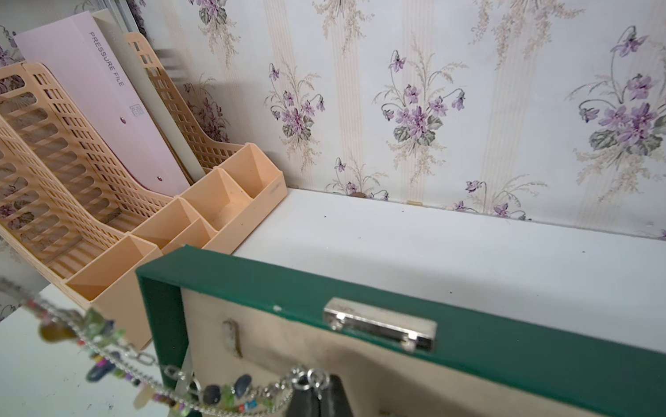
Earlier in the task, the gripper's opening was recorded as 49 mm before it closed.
How far is the small silver metal clasp near 379,325 located from pixel 290,411, in m?
=> 0.032 m
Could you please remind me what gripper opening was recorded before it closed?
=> The recorded gripper opening was 49 mm.
Tell me how far into the scene pixel 594,406 sits, measured from the camera. Answer in m.
=> 0.070 m
So is the peach plastic lattice file organizer near 24,178 further from the camera than 0.2 m, would you say? Answer yes or no.
=> Yes
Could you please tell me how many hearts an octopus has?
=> An octopus has three hearts.
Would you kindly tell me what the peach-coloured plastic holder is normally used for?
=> It is normally used for keeping files, papers and small stationery items organized on a desk.
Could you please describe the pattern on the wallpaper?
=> The wallpaper has sprays of purple flowers with green leaves and beige vertical stripes on a pale background.
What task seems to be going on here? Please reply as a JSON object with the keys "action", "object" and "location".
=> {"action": "holding or moving", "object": "beaded chain jewelry", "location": "over an open green box"}
